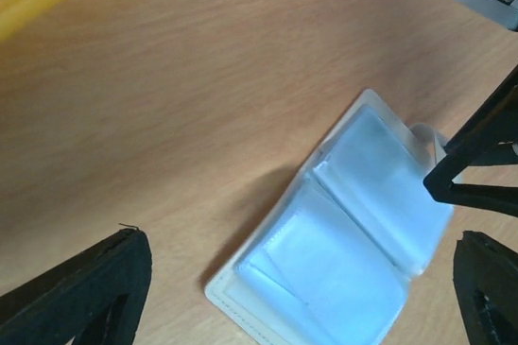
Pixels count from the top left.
jaws-to-card holder at (319, 276) translation = right 0.01 metres, down 0.09 metres, forward 0.07 metres
